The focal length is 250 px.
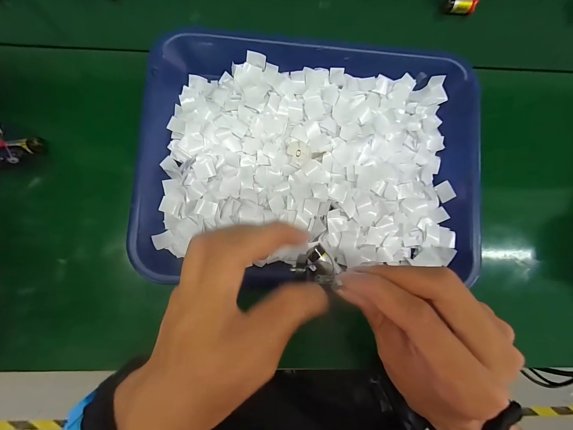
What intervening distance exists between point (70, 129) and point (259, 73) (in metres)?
0.393

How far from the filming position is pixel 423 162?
273mm

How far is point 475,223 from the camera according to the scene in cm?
24.8

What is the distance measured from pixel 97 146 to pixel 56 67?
13.4cm

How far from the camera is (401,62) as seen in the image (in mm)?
262

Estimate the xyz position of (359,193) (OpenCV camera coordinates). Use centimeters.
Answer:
(7.5, -2.2, 25.6)

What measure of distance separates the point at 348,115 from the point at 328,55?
2.51 inches

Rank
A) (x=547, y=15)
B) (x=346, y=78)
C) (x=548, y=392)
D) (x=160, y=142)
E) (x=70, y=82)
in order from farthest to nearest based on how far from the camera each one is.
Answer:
1. (x=548, y=392)
2. (x=70, y=82)
3. (x=547, y=15)
4. (x=346, y=78)
5. (x=160, y=142)

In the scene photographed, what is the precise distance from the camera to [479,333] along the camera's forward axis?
125mm

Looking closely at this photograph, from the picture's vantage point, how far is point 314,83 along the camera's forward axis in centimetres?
27.3

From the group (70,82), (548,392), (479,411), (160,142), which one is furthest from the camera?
(548,392)

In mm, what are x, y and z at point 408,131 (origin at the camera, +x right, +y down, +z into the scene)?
(132, -90, 271)

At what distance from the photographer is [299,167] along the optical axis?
25.8cm

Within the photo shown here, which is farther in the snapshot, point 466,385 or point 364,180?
point 364,180

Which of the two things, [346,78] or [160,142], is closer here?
[160,142]

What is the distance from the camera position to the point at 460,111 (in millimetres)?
270

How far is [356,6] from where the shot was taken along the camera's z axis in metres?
0.340

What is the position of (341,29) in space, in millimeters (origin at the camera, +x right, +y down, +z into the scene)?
(80, -272, 365)

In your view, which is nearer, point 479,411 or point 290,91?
point 479,411

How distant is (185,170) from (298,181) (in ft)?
0.376

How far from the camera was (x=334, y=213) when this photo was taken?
0.251m

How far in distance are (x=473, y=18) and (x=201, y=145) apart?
545mm

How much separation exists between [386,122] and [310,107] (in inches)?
3.30
